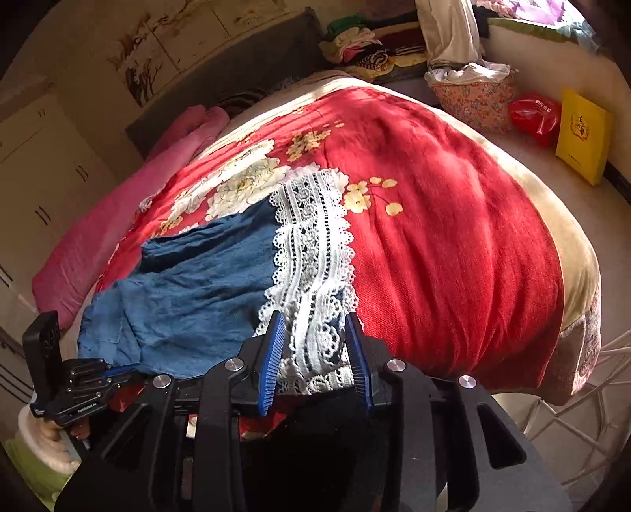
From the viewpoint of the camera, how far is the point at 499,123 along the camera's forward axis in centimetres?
88.3

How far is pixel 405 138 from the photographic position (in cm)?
26.8

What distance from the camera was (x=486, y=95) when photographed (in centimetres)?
79.7

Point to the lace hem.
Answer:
[311,252]

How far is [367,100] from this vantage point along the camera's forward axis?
1.481 feet

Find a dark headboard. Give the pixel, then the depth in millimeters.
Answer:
[236,66], 1511 millimeters

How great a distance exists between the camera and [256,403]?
6.2 centimetres

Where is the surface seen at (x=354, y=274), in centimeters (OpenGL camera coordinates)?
(3.2, -1.2, -18.8)

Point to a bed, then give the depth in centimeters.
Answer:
[453, 244], 16.6 centimeters

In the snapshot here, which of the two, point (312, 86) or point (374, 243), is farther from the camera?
point (312, 86)

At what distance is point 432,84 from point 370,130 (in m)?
1.243

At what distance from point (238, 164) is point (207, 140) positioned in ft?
2.647

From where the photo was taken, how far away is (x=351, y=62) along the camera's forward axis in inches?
48.15

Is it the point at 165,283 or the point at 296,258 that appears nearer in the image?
the point at 296,258

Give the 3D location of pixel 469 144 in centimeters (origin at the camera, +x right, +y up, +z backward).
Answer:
(18.8, 13.9, -22.4)

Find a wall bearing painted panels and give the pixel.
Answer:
(157, 51)

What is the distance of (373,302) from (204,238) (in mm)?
218

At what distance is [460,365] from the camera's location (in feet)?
0.468

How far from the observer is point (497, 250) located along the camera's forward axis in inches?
5.88

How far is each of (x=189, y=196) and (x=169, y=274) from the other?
0.998 ft

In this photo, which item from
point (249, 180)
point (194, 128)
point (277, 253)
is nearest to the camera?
point (277, 253)
